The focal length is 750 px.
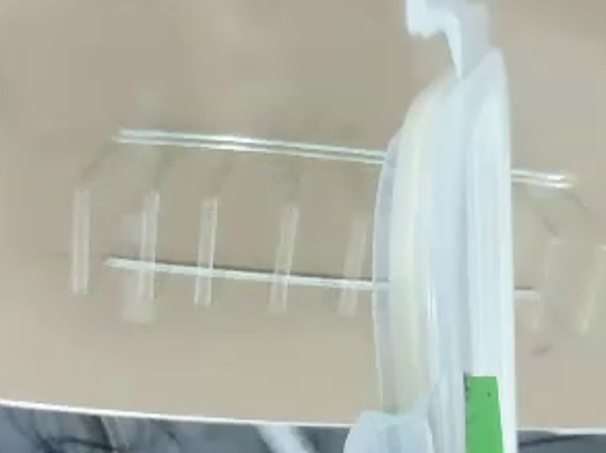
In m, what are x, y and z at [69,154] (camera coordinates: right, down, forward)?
(-0.155, -0.048, 0.481)

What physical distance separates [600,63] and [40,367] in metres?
0.451

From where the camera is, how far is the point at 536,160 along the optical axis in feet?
1.608

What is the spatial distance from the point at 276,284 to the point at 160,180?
0.344ft

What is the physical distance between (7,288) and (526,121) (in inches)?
14.84

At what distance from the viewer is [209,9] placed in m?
0.454

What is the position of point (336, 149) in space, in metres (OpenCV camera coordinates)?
(0.021, -0.049, 0.485)

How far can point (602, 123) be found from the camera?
48.2 cm

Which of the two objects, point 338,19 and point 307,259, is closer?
point 338,19

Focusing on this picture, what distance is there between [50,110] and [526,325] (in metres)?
0.365

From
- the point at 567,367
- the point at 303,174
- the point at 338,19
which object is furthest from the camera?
the point at 567,367

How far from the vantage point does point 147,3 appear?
1.483ft

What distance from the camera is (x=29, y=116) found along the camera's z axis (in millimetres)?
472

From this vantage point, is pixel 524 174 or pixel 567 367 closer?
pixel 524 174

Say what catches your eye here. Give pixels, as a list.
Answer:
- clear white-rimmed plastic lid (437, 371)

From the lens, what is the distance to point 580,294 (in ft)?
1.721

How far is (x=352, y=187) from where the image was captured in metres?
0.492

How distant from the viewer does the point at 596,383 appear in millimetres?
552
